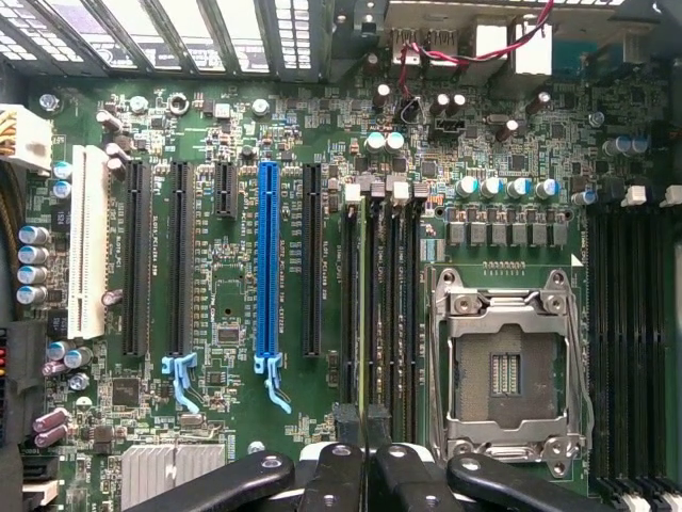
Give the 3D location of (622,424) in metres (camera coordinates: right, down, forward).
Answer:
(0.142, 0.082, 0.208)

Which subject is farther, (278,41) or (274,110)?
(274,110)

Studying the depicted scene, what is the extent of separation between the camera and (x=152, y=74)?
0.656 ft

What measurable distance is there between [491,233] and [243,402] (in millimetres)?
146

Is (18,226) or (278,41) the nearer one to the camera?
(278,41)

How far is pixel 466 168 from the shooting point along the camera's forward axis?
21.1 cm

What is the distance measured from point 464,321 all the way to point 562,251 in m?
0.065

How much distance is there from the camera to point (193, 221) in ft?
0.661

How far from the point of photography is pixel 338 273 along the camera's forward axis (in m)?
0.206

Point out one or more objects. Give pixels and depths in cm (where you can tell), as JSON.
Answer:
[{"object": "ram", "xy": [362, 310]}, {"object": "motherboard", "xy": [236, 310], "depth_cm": 20.2}, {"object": "CPU socket", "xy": [512, 364], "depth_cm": 20.7}]

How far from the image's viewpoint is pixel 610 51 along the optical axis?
7.95 inches

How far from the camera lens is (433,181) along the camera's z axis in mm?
210

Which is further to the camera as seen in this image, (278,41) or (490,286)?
(490,286)

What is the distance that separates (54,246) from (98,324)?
0.144ft

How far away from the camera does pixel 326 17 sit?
157 mm

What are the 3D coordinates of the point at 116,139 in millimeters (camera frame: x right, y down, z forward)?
(-107, -58, 200)

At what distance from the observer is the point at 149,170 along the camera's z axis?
0.198 m

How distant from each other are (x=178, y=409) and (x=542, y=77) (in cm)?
22.8
